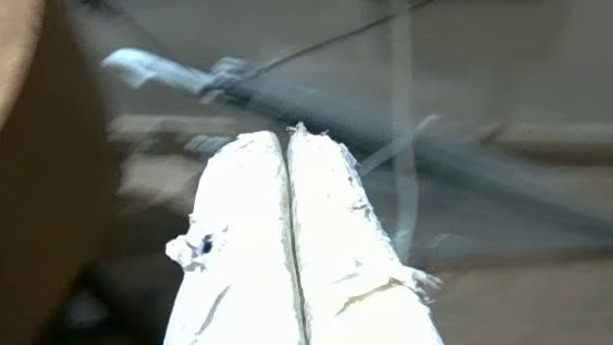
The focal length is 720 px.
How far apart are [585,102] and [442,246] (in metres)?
0.233

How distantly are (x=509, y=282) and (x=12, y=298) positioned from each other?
25.67 inches

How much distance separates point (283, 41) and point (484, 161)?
27.0 cm

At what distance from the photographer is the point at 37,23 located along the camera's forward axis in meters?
0.367

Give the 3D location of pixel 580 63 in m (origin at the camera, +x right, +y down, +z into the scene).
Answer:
(0.285, -0.114, 0.799)

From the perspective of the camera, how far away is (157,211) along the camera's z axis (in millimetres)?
956

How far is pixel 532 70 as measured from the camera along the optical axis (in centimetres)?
81.3

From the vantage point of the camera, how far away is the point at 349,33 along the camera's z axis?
2.524ft

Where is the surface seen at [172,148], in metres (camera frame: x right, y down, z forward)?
(-0.190, -0.033, 0.975)

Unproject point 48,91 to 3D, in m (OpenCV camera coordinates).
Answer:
(-0.145, -0.045, 0.383)

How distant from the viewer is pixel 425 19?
74.4 centimetres

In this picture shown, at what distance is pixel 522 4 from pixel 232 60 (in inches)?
12.20

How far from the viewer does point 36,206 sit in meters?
0.386

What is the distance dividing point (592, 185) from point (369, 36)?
38.4cm

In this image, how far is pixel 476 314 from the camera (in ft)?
2.893

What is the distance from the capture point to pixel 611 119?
89.3 cm

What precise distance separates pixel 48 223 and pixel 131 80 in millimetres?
474

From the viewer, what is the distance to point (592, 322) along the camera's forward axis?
0.872 meters
